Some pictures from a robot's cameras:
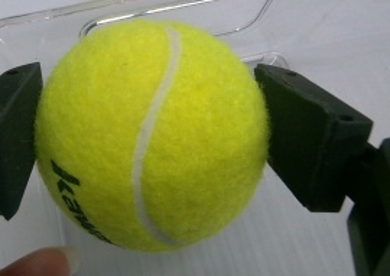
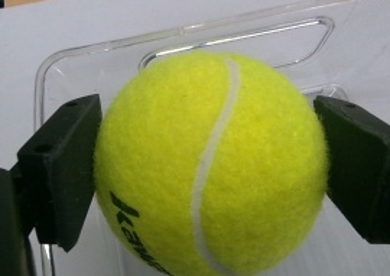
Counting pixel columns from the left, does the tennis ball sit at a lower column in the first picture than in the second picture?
Yes
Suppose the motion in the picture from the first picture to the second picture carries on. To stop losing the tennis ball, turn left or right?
Right
